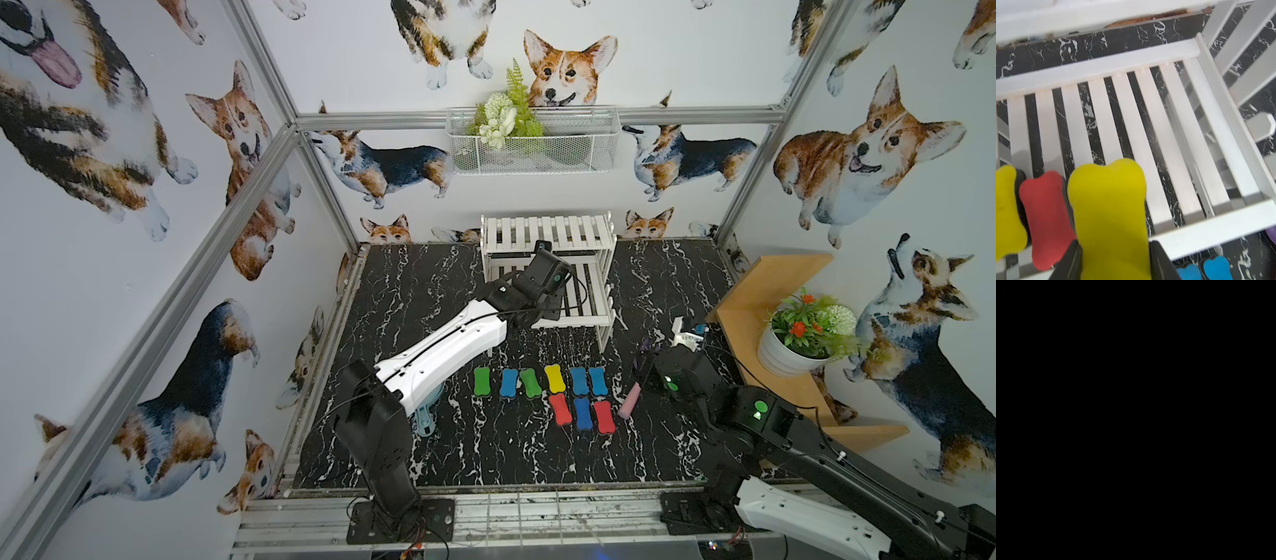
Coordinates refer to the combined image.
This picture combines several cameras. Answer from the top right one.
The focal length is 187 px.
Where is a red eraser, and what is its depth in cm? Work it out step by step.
Location: (1045, 221)
Edges: (1028, 224), (1069, 216)
Size in the image = √((1069 - 1028)² + (224 - 216)²) = 42 px
Physical size ≈ 3.3 cm
Depth = focal length × physical size / size in the image = 187 × 3.3 / 42 = 14.7 cm
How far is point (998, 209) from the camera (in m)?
0.156
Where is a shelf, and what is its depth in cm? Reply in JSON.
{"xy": [1128, 111], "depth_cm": 21.1}
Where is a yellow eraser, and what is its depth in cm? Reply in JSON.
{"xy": [1114, 212], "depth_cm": 8.5}
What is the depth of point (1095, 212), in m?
0.085
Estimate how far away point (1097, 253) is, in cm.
8.3
